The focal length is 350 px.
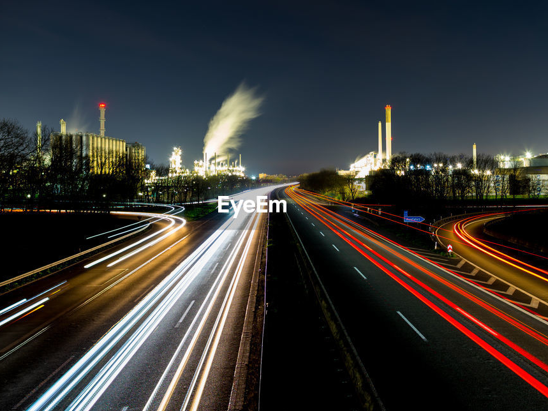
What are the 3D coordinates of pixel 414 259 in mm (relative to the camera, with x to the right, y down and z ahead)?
(11065, 4281, 26374)

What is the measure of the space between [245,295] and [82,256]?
16.9 metres

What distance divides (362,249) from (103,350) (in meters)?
22.3

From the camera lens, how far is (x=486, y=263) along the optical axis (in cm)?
2455

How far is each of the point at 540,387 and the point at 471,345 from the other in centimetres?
277

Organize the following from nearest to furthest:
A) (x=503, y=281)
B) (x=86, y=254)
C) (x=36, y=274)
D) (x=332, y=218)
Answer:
(x=503, y=281) → (x=36, y=274) → (x=86, y=254) → (x=332, y=218)

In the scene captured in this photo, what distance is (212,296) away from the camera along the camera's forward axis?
1897 cm

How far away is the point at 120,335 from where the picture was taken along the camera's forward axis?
47.6 feet

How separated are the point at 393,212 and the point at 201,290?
52646 mm

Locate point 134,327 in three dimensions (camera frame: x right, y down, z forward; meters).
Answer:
(-5.48, 4.95, 15.22)

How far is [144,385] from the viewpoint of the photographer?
10846 millimetres

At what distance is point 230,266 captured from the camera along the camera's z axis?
25.8 metres

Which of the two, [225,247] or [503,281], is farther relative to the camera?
[225,247]

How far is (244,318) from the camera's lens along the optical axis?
15.8 metres

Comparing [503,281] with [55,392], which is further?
[503,281]

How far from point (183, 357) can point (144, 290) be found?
29.4 feet

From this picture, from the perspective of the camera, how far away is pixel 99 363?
12.3 metres

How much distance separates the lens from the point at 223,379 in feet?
35.8

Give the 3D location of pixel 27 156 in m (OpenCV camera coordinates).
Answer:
(-40.92, -8.28, 66.58)

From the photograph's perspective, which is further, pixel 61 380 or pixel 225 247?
pixel 225 247

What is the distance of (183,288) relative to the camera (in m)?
20.7

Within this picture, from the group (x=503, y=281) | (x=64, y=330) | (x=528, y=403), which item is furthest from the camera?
(x=503, y=281)

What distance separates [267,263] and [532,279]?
1750cm
